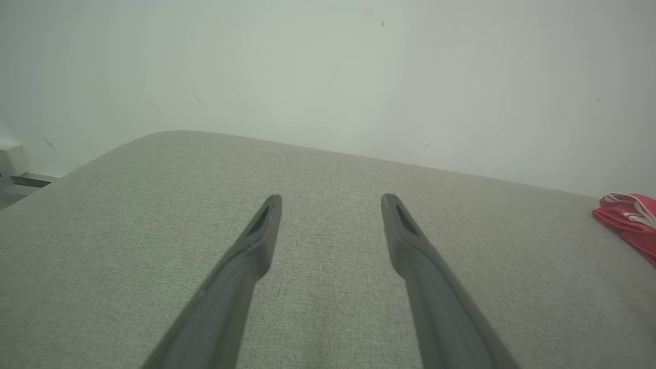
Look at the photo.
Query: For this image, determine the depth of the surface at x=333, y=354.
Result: Approx. 16.7 cm
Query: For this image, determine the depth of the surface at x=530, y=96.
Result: Approx. 55.5 cm
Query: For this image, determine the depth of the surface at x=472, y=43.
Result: Approx. 50.8 cm
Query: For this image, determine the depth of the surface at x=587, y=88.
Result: Approx. 53.9 cm
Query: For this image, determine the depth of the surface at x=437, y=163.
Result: Approx. 64.4 cm
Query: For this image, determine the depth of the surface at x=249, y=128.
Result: Approx. 60.8 cm
